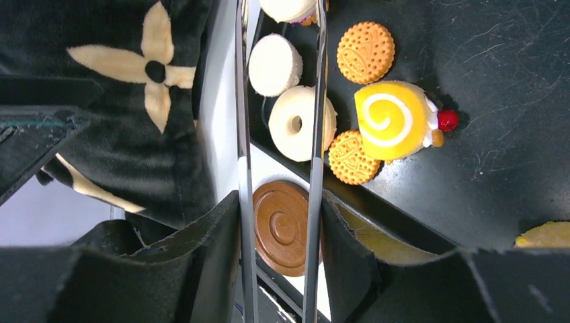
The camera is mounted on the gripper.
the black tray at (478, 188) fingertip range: 6 inches
